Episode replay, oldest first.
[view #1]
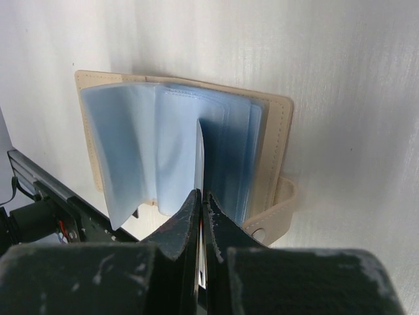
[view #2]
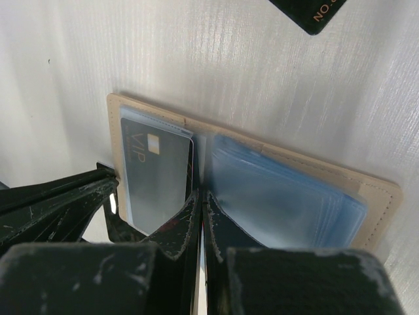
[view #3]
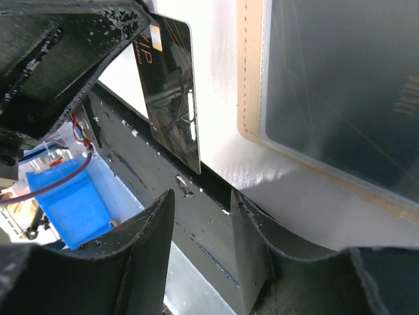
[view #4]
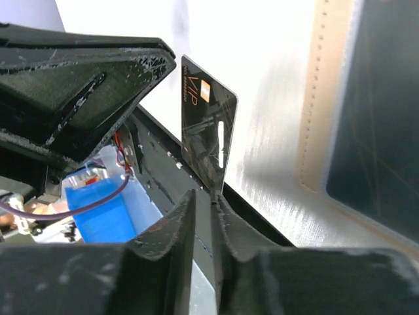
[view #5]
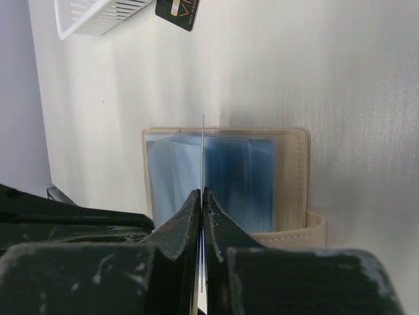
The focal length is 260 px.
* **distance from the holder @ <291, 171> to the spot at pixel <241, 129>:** 0.040 meters
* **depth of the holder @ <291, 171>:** 0.130 meters
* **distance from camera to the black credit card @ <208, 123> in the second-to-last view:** 0.158 meters
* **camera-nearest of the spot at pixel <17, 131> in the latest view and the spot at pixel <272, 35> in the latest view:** the spot at pixel <272, 35> in the latest view
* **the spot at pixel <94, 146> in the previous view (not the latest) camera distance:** 0.147 meters
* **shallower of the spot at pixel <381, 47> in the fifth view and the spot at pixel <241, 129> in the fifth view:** the spot at pixel <381, 47> in the fifth view
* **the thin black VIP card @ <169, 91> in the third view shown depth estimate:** 0.138 meters
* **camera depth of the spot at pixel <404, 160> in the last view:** 0.096 meters
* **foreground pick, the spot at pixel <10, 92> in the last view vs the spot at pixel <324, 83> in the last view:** the spot at pixel <324, 83> in the last view
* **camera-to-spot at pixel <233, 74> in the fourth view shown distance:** 0.120 meters
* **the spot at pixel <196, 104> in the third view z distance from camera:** 0.123 meters
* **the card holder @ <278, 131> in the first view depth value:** 0.130 meters
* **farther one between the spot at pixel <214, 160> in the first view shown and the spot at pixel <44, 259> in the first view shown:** the spot at pixel <214, 160> in the first view shown
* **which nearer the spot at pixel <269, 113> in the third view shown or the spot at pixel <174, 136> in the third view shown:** the spot at pixel <269, 113> in the third view shown
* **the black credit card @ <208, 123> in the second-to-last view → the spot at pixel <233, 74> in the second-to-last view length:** 0.043 meters
